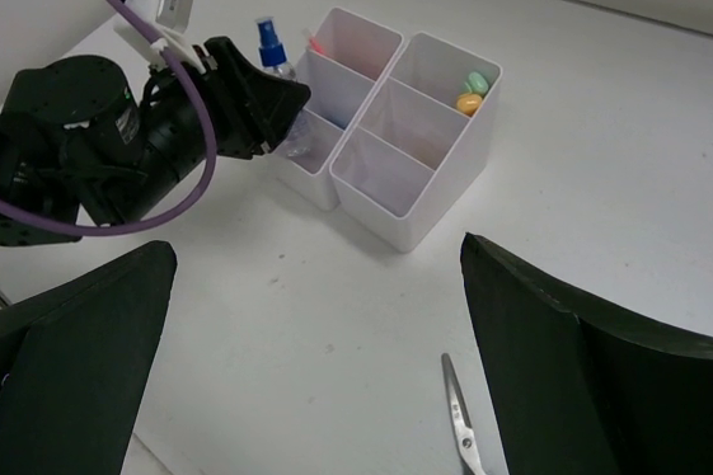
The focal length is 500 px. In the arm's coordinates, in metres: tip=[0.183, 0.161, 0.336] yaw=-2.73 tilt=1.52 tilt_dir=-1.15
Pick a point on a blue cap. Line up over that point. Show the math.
Blue cap: at (273, 56)
Where the gripper would land: (397, 442)
Error right in the picture ≈ -0.073 m
Error up in the picture ≈ 0.281 m
Picture right, in the arm's axes = (cos(yaw), sin(yaw)) = (cos(-2.73), sin(-2.73)) = (-0.916, -0.400)
Picture up, in the arm's axes = (-sin(yaw), cos(yaw)) = (0.400, -0.916)
Move = error right · picture right + error up · picture up = -0.073 · (-0.916, -0.400) + 0.281 · (0.400, -0.916) = (0.179, -0.228) m
New position = tip + move = (0.183, 0.161) + (0.179, -0.228) = (0.362, -0.067) m
Distance to move = √(0.179² + (-0.228)²) = 0.290 m
Lined up before moving (within 0.02 m)? 0.290 ≥ 0.02, so no
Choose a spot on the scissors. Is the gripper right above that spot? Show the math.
Scissors: at (465, 440)
Where the gripper would land: (397, 442)
Error right in the picture ≈ 0.053 m
Error up in the picture ≈ 0.000 m
Picture right, in the arm's axes = (cos(yaw), sin(yaw)) = (cos(-2.73), sin(-2.73)) = (-0.916, -0.400)
Picture up, in the arm's axes = (-sin(yaw), cos(yaw)) = (0.400, -0.916)
Move = error right · picture right + error up · picture up = 0.053 · (-0.916, -0.400) + 0.000 · (0.400, -0.916) = (-0.049, -0.021) m
New position = tip + move = (0.183, 0.161) + (-0.049, -0.021) = (0.134, 0.140) m
Distance to move = √((-0.049)² + (-0.021)²) = 0.053 m
Lined up (within 0.02 m)? 0.053 ≥ 0.02, so no
